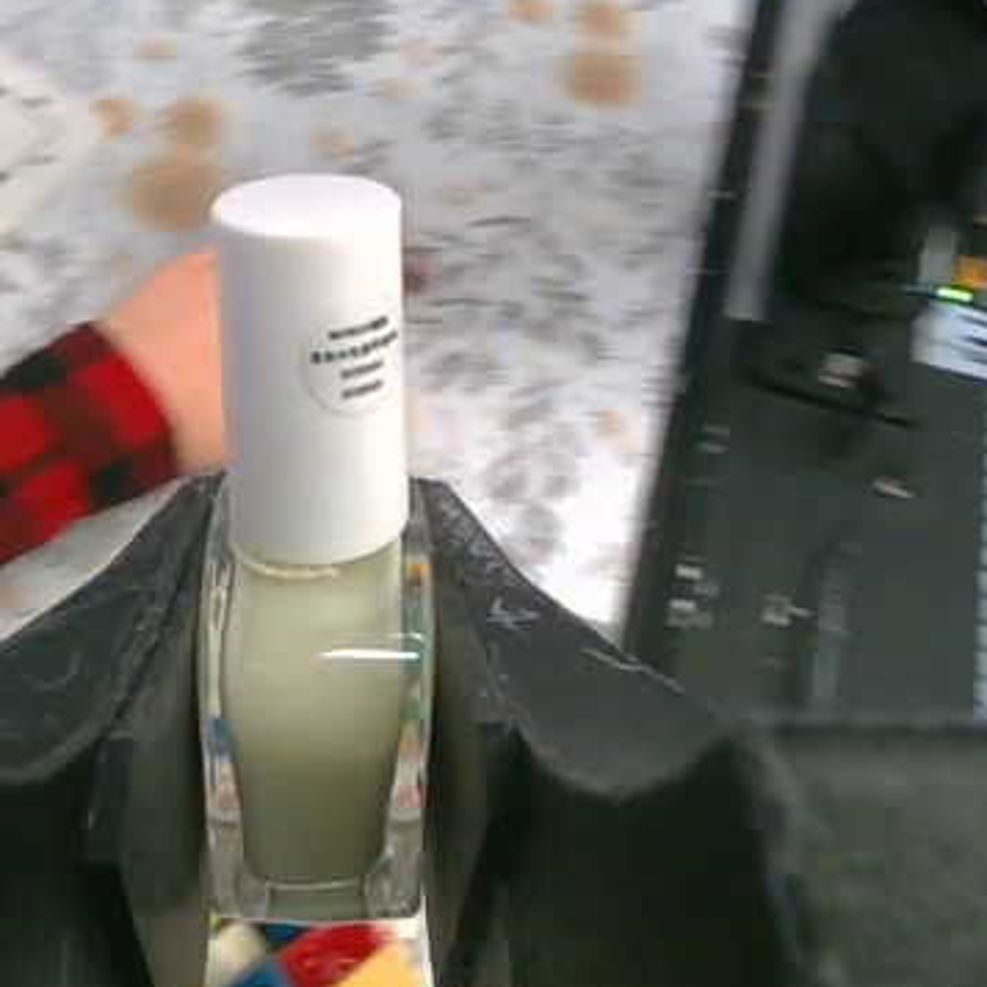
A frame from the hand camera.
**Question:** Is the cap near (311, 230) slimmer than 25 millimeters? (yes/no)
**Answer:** yes

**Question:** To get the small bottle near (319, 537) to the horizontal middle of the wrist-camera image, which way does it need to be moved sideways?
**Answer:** right

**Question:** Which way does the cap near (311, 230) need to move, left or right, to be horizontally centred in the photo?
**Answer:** right

